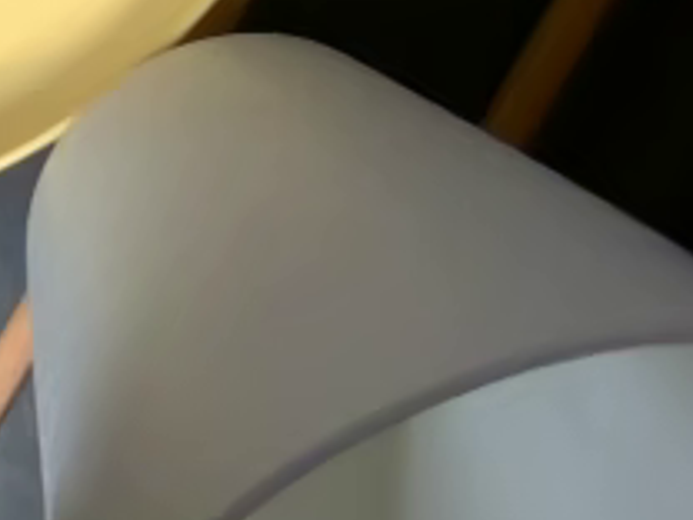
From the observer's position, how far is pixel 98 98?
15.0 cm

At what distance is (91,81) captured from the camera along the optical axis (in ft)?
0.51

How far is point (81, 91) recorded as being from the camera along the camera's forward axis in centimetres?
15.4

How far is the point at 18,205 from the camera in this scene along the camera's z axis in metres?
0.17

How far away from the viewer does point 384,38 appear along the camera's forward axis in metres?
0.17
